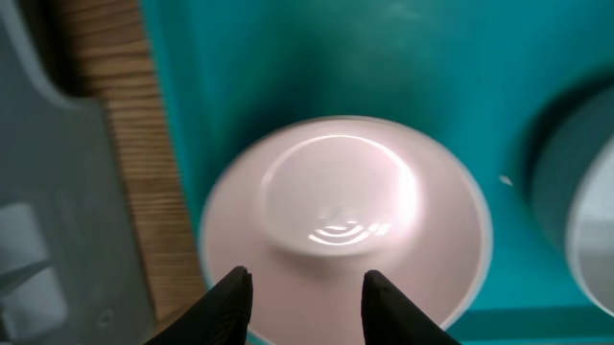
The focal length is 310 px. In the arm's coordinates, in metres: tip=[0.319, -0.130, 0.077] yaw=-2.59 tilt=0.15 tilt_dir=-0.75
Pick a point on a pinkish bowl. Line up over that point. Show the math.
Pinkish bowl: at (341, 220)
Going straight down, the gripper lands at: (312, 193)
Error right in the picture ≈ 0.016 m
Error up in the picture ≈ -0.016 m
Picture right, in the arm's axes = (cos(yaw), sin(yaw)) = (cos(-2.59), sin(-2.59)) = (-0.852, -0.524)
Picture up, in the arm's axes = (-sin(yaw), cos(yaw)) = (0.524, -0.852)
Move = error right · picture right + error up · picture up = 0.016 · (-0.852, -0.524) + (-0.016) · (0.524, -0.852) = (-0.022, 0.005) m
Target = tip + move = (0.319, -0.130) + (-0.022, 0.005) = (0.297, -0.125) m
Length of the move = √((-0.022)² + 0.005²) = 0.023 m
Lined up already (within 0.02 m)? 0.023 ≥ 0.02, so no
